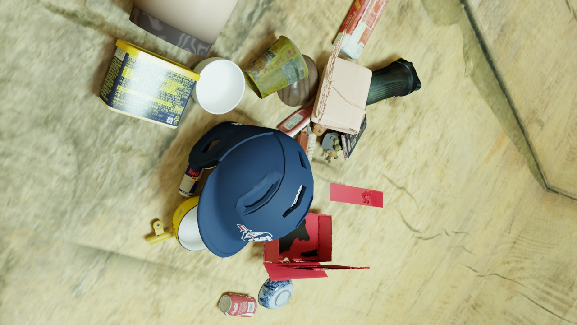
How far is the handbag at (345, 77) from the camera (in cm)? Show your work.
Edge pixels: (345, 32), (320, 125)
True span: about 20.7 cm
Apparent span = sqrt((345 - 320)^2 + (125 - 32)^2) = 96 px
Focal length: about 410 px
Depth = focal length * true span / apparent span = 410 * 20.7 / 96 = 88.4 cm
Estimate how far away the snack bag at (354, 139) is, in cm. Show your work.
Edge pixels: (366, 114), (343, 155)
True span: about 12.0 cm
Apparent span = sqrt((366 - 343)^2 + (155 - 114)^2) = 47 px
Depth = focal length * true span / apparent span = 410 * 12.0 / 47 = 104.7 cm
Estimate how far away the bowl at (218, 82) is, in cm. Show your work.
Edge pixels: (217, 57), (217, 114)
True span: about 10.9 cm
Apparent span = 114 - 57 = 57 px
Depth = focal length * true span / apparent span = 410 * 10.9 / 57 = 78.4 cm
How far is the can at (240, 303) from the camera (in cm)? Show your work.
Edge pixels: (218, 303), (257, 307)
True span: about 10.1 cm
Apparent span = sqrt((257 - 218)^2 + (307 - 303)^2) = 39 px
Depth = focal length * true span / apparent span = 410 * 10.1 / 39 = 106.2 cm
